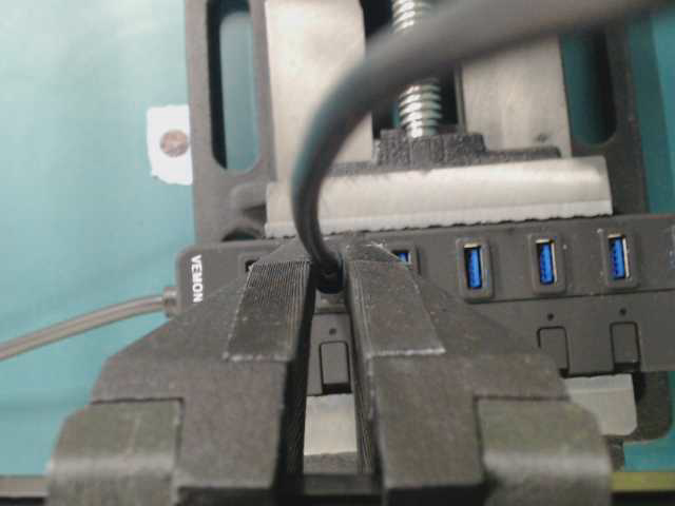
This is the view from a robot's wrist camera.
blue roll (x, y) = not visible
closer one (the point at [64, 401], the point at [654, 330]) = the point at [654, 330]
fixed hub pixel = [592, 307]
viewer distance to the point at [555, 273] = 20 centimeters
